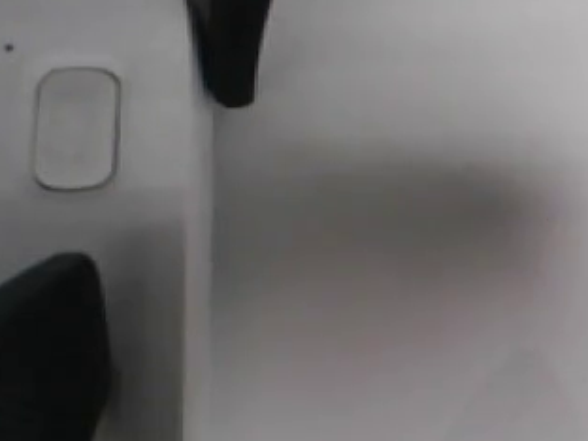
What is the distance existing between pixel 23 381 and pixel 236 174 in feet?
0.196

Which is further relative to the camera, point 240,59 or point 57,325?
point 240,59

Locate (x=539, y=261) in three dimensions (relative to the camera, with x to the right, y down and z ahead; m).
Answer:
(0.042, 0.007, 0.156)

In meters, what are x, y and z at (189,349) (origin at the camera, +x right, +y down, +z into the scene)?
(-0.014, 0.017, 0.133)

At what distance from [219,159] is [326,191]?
0.74 inches

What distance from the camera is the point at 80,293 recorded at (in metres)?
0.119

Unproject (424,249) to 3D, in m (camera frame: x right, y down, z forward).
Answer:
(0.022, 0.005, 0.157)

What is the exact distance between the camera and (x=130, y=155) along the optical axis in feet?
0.435

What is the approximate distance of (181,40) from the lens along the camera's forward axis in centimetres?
13.5

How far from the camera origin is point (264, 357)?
156 mm

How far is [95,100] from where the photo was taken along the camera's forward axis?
0.133 m

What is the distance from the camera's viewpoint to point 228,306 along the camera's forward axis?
15.6 centimetres

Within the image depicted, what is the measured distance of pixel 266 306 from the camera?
0.156 meters

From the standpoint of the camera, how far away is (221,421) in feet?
0.506

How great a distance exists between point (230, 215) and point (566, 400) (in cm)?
6.3

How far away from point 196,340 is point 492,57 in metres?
0.069

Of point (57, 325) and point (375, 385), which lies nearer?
point (57, 325)

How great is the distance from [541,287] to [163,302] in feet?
0.210

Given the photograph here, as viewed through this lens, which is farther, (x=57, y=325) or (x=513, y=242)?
(x=513, y=242)

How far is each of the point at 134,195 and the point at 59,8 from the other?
0.094 ft

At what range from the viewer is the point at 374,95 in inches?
6.26
